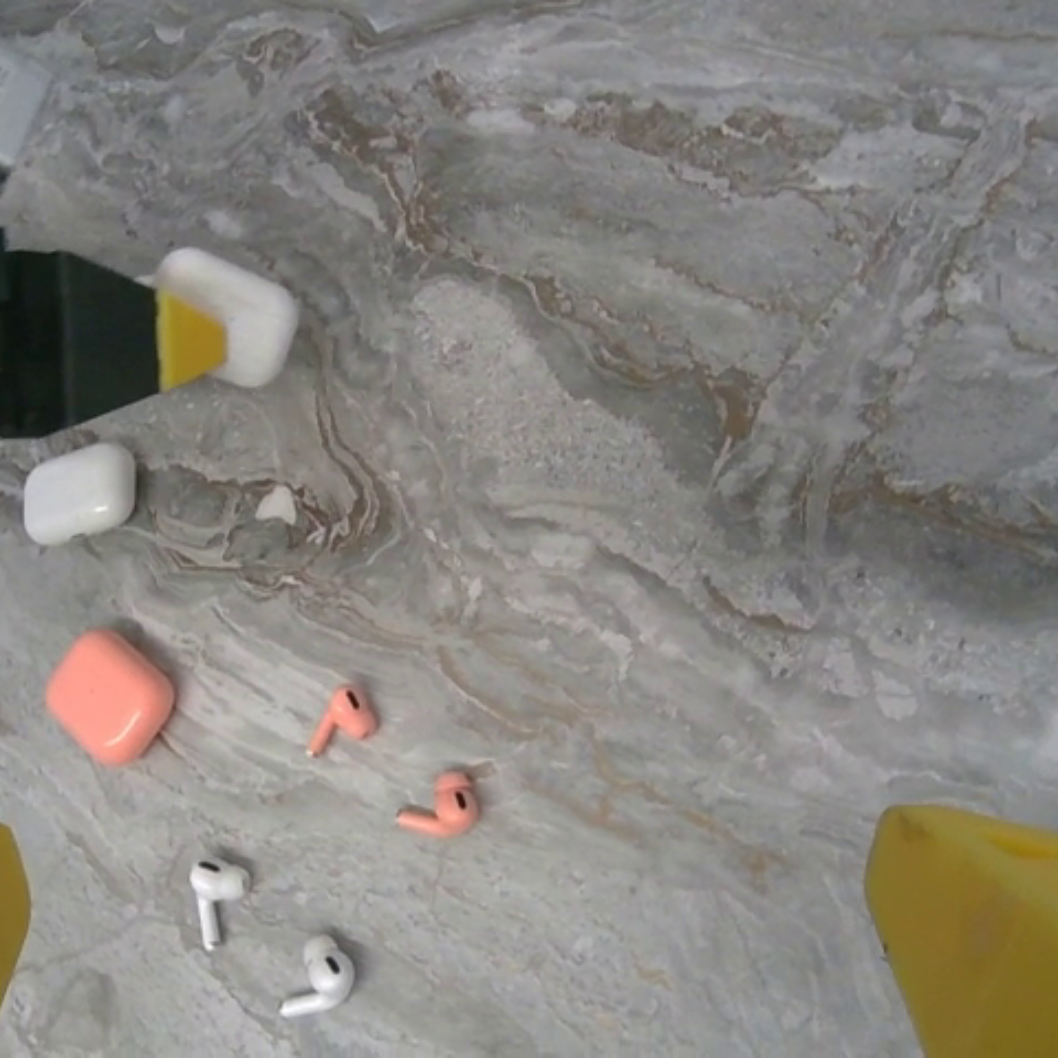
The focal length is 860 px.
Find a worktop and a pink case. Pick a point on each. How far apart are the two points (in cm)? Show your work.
Worktop: at (721, 552), depth ≈ 31.5 cm
Pink case: at (111, 695), depth ≈ 36.2 cm
Gap in the image plane ≈ 24.9 cm
Depth gap = 36.2 - 31.5 = 4.7 cm
Distance = √(gap in the image plane² + depth gap²) = √(24.9² + 4.7²) = 25.3 cm
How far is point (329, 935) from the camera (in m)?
0.32
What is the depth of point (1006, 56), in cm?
34.4
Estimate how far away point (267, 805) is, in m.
0.34
